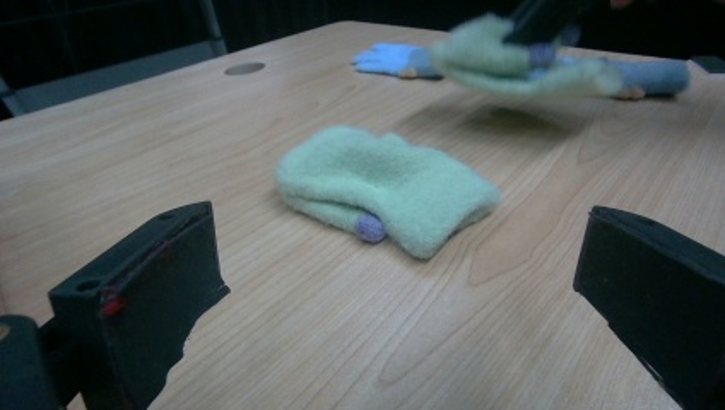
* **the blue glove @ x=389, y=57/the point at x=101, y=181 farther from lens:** blue glove @ x=389, y=57
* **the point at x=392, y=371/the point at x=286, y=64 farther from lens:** point at x=286, y=64
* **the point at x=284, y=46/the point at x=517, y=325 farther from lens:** point at x=284, y=46
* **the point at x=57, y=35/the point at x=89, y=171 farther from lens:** point at x=57, y=35
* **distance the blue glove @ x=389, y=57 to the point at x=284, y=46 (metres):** 0.198
